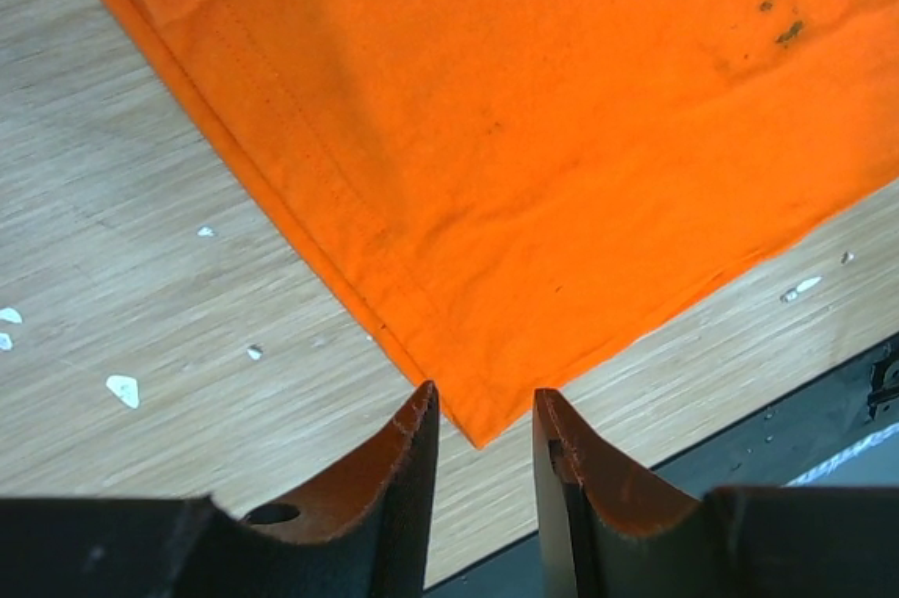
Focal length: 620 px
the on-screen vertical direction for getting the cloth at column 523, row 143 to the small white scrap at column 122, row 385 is down
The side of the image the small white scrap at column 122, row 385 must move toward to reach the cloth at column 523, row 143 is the right.
